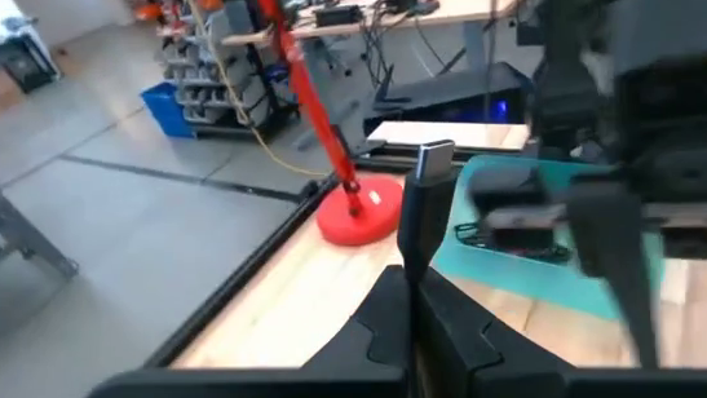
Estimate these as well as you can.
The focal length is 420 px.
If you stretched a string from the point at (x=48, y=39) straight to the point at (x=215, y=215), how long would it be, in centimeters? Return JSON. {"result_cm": 445.1}
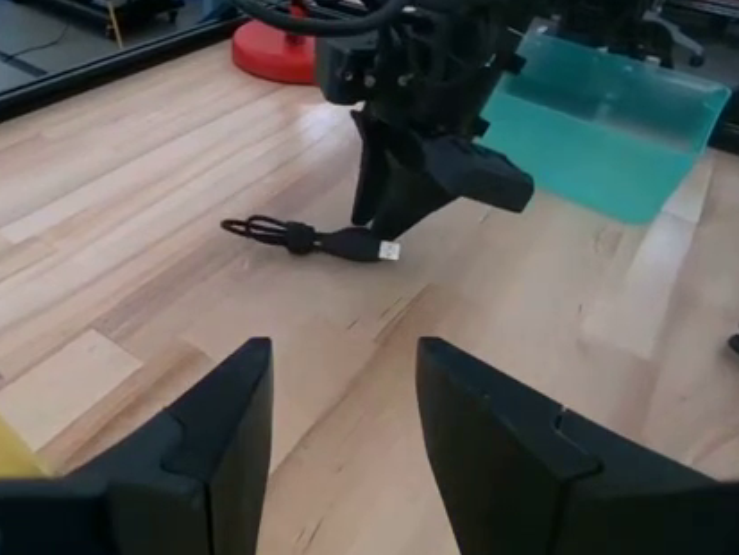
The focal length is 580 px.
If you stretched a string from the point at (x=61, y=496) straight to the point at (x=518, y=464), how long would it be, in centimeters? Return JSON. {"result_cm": 5.3}
